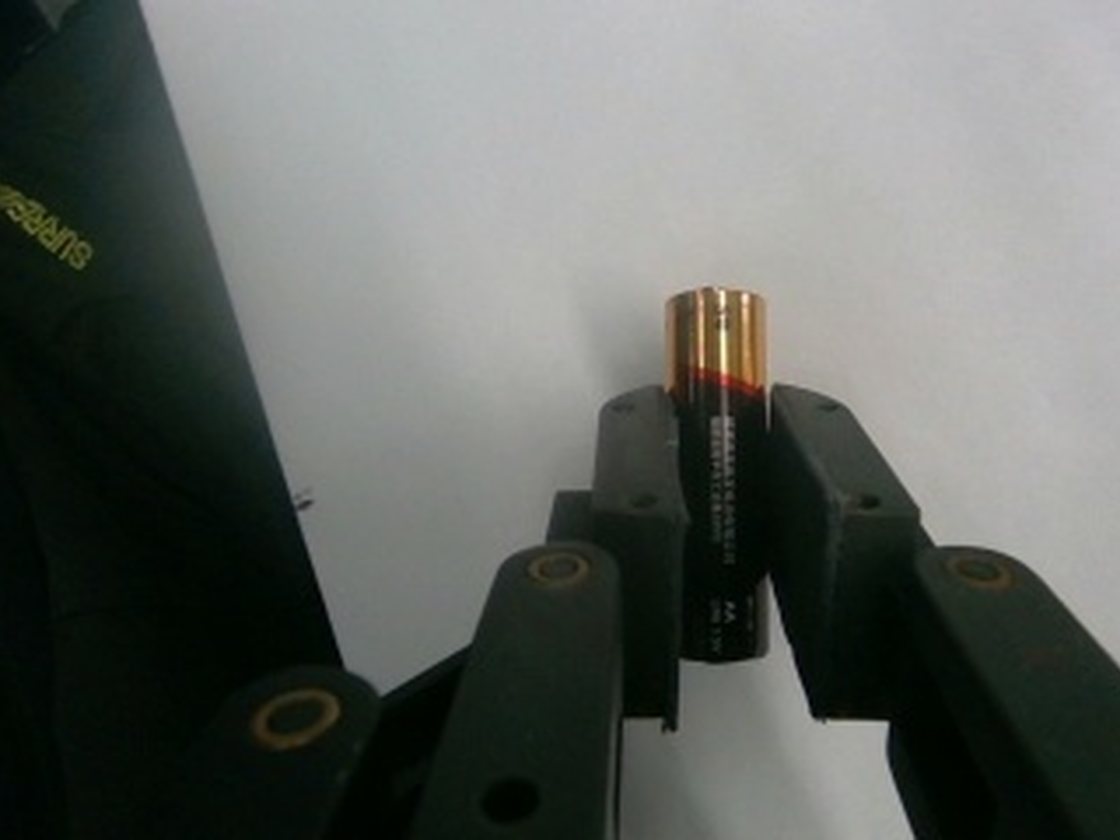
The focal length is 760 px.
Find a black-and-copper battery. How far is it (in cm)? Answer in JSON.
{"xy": [715, 316], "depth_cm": 9.6}
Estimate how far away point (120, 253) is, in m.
0.227
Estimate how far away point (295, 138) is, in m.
0.145
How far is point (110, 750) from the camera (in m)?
0.165
